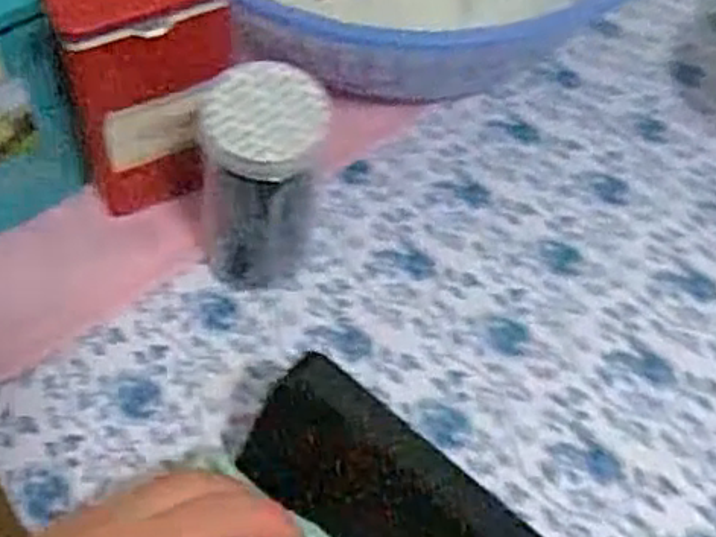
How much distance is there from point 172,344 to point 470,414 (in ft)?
0.499

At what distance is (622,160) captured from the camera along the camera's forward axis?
22.34 inches

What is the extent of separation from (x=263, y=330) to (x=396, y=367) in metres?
0.070

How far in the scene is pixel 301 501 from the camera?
394 millimetres

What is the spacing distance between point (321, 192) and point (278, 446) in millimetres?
185

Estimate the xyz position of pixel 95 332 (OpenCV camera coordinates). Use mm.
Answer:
(-136, 32, 479)

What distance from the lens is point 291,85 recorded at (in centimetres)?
41.4

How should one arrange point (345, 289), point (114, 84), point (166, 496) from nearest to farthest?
point (166, 496) → point (114, 84) → point (345, 289)

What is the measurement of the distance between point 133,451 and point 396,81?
241 mm

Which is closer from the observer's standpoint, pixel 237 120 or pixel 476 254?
pixel 237 120

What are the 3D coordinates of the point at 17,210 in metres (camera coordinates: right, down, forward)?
(-0.188, -0.032, 0.501)

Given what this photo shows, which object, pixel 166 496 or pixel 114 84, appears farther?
pixel 114 84

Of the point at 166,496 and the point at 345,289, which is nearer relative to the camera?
the point at 166,496

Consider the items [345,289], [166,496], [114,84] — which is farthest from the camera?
[345,289]

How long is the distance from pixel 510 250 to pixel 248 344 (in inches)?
6.09

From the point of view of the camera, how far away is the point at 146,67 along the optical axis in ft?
1.448

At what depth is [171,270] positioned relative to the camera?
508mm

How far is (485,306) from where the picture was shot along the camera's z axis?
503mm

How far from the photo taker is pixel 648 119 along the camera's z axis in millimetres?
590

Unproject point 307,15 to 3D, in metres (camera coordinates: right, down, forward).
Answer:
(-0.027, -0.132, 0.473)

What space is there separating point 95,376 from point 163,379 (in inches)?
1.36

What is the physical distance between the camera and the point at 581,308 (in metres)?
0.505

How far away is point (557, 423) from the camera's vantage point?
468mm
